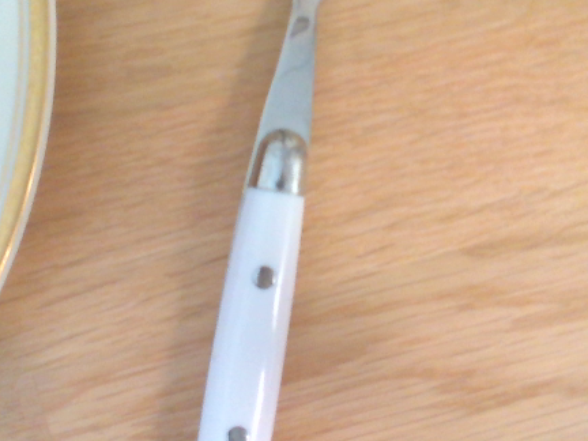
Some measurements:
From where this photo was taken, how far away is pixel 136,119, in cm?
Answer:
Looks like 18.2 cm.
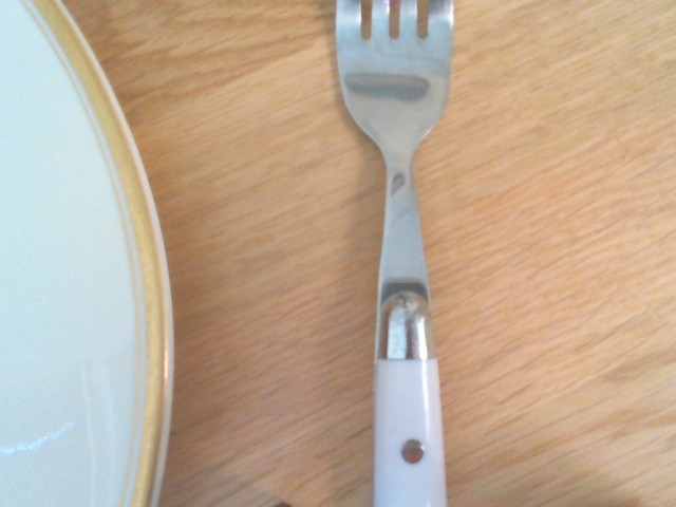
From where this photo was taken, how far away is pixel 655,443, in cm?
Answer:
Looks like 14.8 cm.
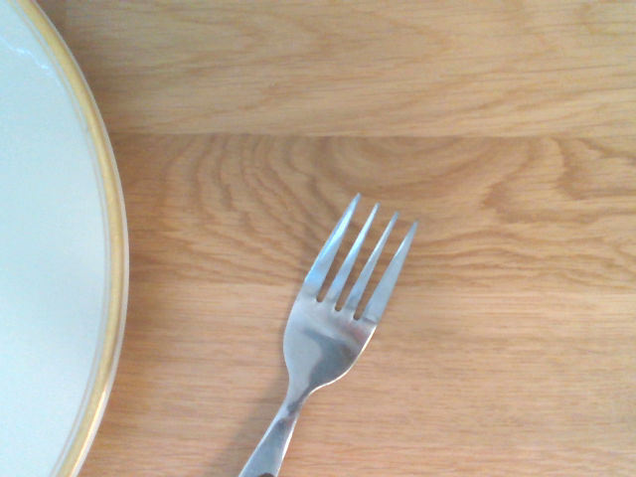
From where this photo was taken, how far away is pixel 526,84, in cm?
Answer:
Looks like 20.0 cm.
